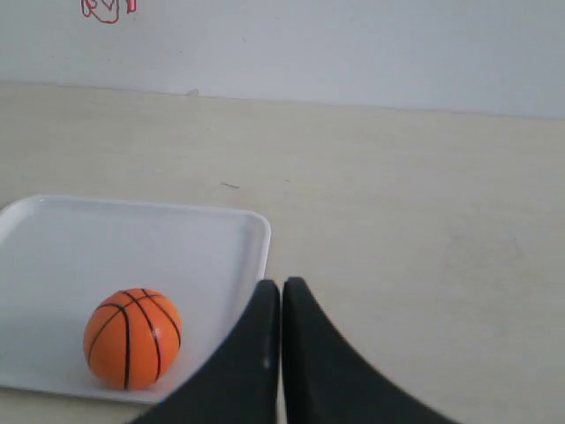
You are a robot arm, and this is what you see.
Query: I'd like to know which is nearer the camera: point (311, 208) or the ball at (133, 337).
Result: The ball at (133, 337) sits closer.
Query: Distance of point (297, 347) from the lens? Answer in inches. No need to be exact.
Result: Estimated at 3 in.
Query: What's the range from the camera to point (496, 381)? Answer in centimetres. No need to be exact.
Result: I'd say 30 cm.
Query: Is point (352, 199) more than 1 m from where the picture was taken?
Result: no
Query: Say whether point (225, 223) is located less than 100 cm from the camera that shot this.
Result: yes
